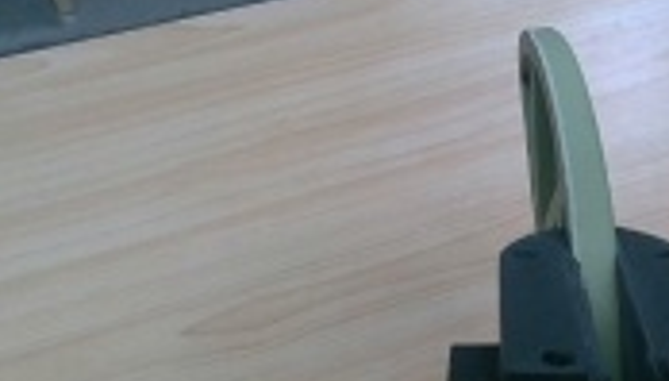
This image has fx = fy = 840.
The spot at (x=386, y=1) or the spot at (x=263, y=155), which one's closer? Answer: spot at (x=263, y=155)
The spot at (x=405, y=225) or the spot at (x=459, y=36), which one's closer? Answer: spot at (x=405, y=225)
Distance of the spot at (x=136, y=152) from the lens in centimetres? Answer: 36.0
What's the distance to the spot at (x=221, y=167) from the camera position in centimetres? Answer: 34.7
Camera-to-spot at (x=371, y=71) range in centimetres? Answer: 38.1
